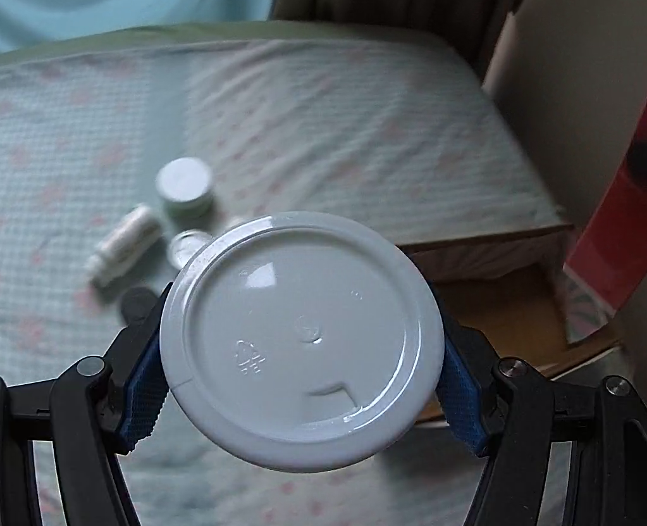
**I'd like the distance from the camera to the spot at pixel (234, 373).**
Its depth is about 3.1in.

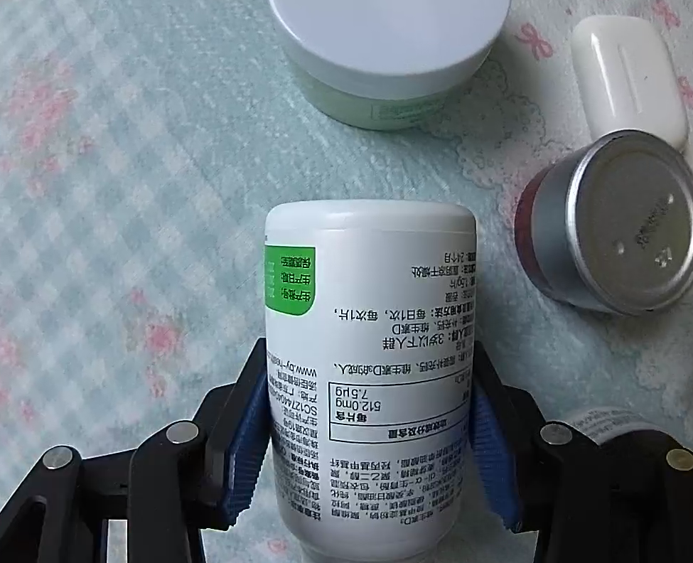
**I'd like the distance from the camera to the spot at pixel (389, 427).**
Its depth is about 3.5in.

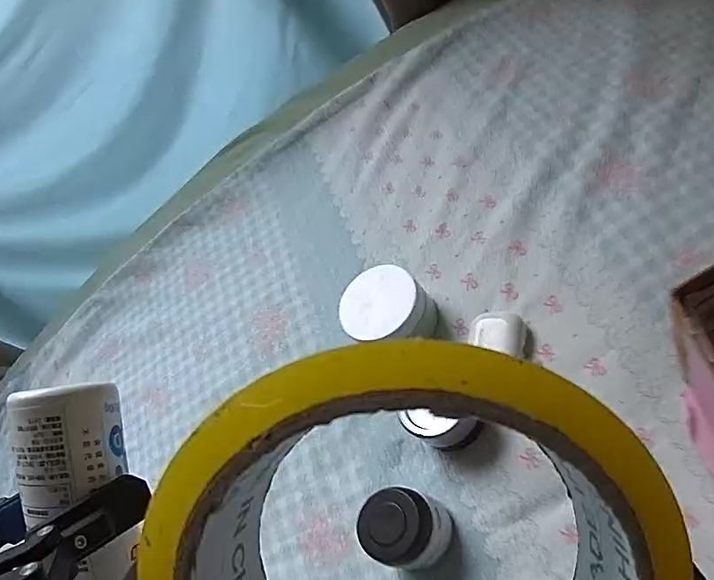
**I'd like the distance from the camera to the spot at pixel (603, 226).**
Its depth is about 15.3in.

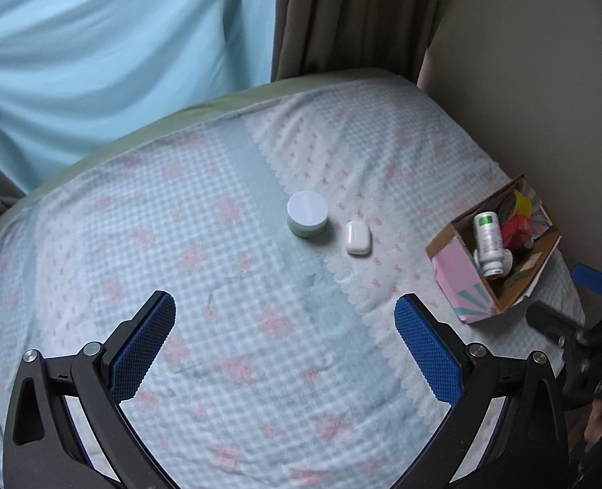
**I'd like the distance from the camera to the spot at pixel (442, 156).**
Its depth is about 21.5in.

